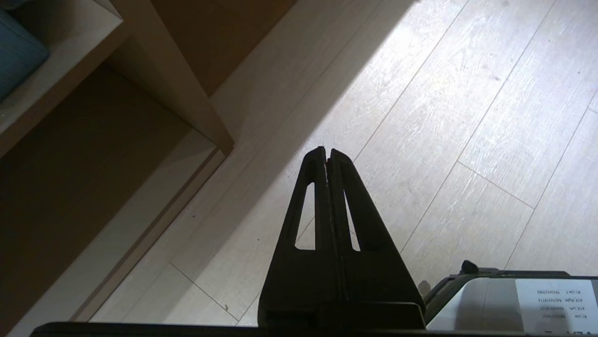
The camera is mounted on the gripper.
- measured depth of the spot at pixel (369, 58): 30.1 inches.
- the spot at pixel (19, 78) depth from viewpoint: 11.1 inches.
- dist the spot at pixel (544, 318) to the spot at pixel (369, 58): 24.4 inches.
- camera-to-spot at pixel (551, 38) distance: 30.4 inches.
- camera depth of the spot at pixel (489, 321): 14.8 inches.
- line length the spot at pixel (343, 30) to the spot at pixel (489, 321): 27.4 inches.
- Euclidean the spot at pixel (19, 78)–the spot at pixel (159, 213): 14.4 inches.
